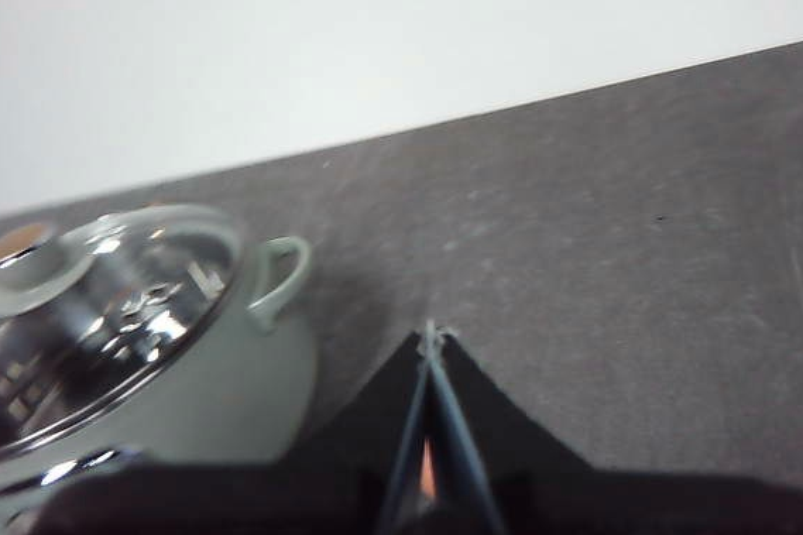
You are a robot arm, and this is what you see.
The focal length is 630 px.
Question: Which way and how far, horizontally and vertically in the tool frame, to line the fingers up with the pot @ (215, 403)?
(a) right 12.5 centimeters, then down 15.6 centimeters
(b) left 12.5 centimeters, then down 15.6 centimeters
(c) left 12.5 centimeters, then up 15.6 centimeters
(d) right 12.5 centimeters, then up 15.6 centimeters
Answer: (b)

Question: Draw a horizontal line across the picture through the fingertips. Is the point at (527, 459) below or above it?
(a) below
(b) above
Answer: (a)

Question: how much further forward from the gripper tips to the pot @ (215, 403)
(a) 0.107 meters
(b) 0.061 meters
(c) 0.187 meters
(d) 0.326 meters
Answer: (c)

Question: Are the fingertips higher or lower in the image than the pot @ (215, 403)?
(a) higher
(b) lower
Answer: (a)

